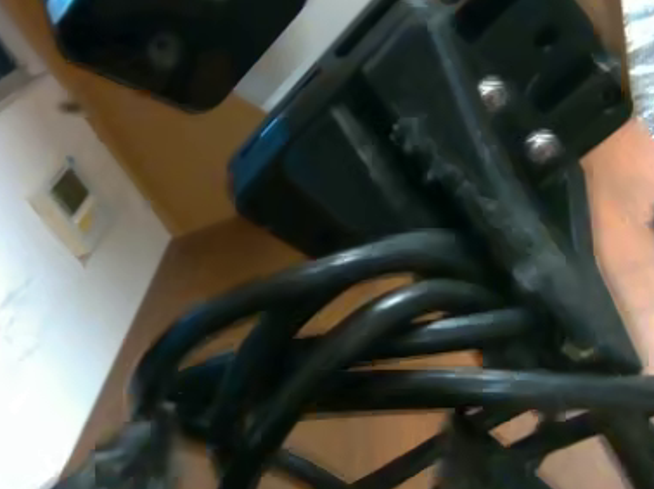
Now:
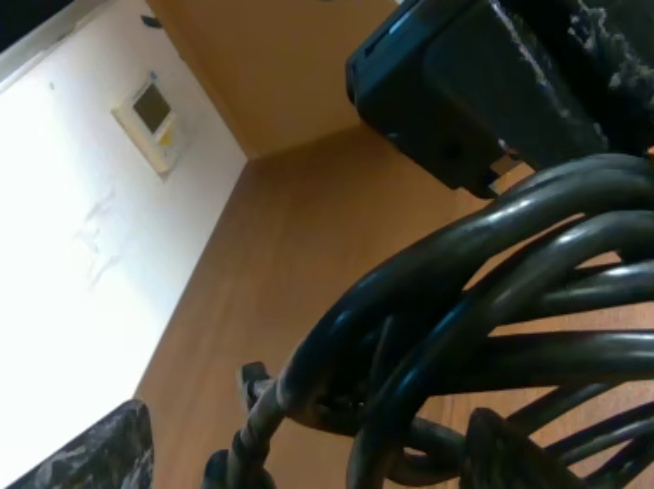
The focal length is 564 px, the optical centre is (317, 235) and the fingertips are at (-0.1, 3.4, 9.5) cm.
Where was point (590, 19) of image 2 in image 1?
[406, 127]
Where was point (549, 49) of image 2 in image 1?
[385, 150]
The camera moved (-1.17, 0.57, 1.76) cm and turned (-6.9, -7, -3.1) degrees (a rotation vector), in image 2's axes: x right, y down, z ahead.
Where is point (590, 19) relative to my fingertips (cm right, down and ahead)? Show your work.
In image 1: (406, 127)
Lens distortion: small
Corrected for the turn = (406, 127) rotated by (6.9, 7, 3.1) degrees = (490, 58)
Parallax in x = 490 - 590 = -100 px
Pixels from centre = 490 - 317 = 173 px
Depth = (focal length × move right - pixels from centre × move ahead) / parallax = (564 × (-1.17) - 173 × 1.76) / (-100) = (-659.88 - 304.48) / (-100) = -964.36 / (-100) = 9.6 cm
Right of the camera = (x - centre x) × depth / focal length = (590 - 317) × 9.6 / 564 = 4.6 cm
Down from the camera = (y - centre y) × depth / focal length = (19 - 235) × 9.6 / 564 = -3.7 cm
Offset = (right, down, depth) - fingertips = (4.6, -3.7, 9.6) - (-0.1, 3.4, 9.5) = (4.7, -7.1, 0.1) cm
Would closing now pinch that exact spot? no
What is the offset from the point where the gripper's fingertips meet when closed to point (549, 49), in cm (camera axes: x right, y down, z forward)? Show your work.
In image 1: (385, 150)
Lens distortion: small
Corrected for the turn = (385, 150) rotated by (6.9, 7, 3.1) degrees = (466, 82)
Parallax in x = 466 - 549 = -83 px
Pixels from centre = 466 - 317 = 149 px
Depth = (focal length × move right - pixels from centre × move ahead) / parallax = (564 × (-1.17) - 149 × 1.76) / (-83) = (-659.88 - 262.24) / (-83) = -922.12 / (-83) = 11.1 cm
Right of the camera = (x - centre x) × depth / focal length = (549 - 317) × 11.1 / 564 = 4.6 cm
Down from the camera = (y - centre y) × depth / focal length = (49 - 235) × 11.1 / 564 = -3.7 cm
Offset = (right, down, depth) - fingertips = (4.6, -3.7, 11.1) - (-0.1, 3.4, 9.5) = (4.7, -7.1, 1.6) cm
Would closing now pinch that exact spot? no
